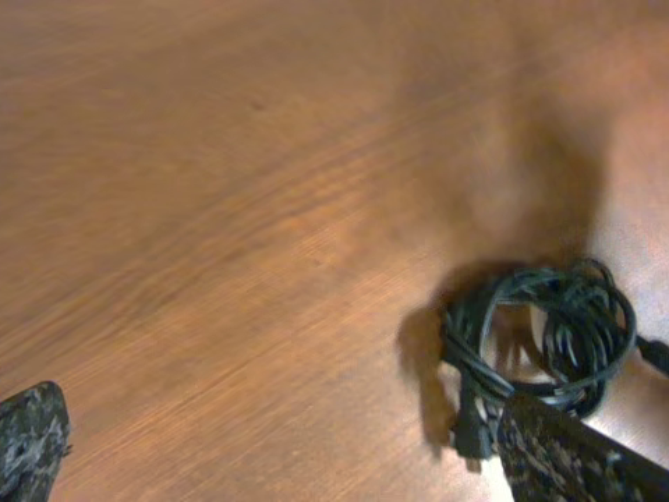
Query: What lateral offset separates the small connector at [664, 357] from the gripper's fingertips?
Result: That's 21.7 cm right.
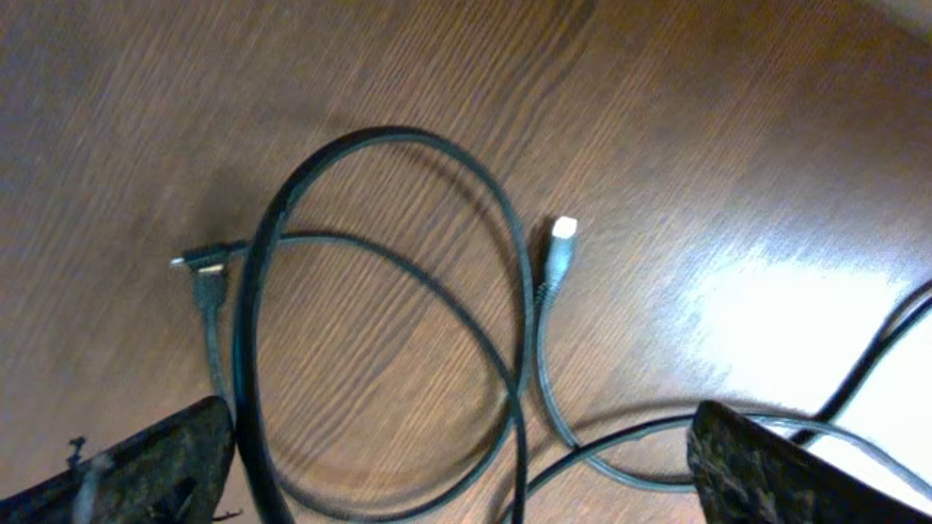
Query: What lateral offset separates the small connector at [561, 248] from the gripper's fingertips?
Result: That's 5.0 cm right.
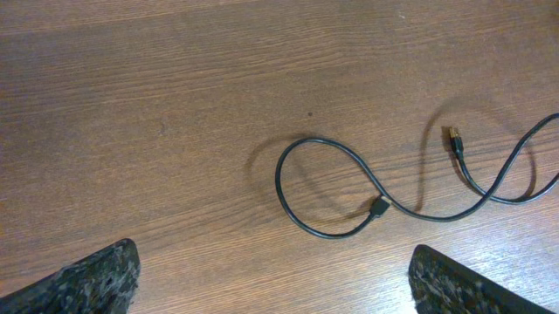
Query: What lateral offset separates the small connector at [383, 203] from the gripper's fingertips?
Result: That's 12.1 cm right.
